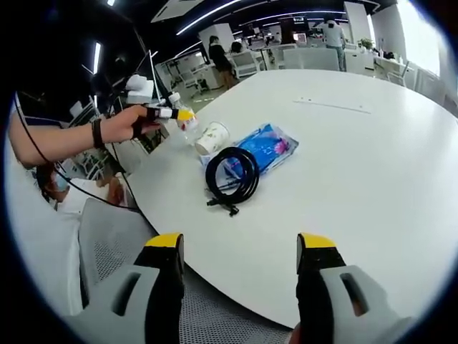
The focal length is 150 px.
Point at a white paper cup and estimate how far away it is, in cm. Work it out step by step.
Position in the image: (215, 135)
Edges: (198, 152), (224, 126)
Apparent span = sqrt((224 - 198)^2 + (152 - 126)^2) = 37 px
Actual span ≈ 9.6 cm
Depth = focal length * actual span / apparent span = 150 * 9.6 / 37 = 38.9 cm
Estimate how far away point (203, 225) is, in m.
0.264
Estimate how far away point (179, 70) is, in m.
4.404
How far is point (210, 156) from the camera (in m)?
0.371
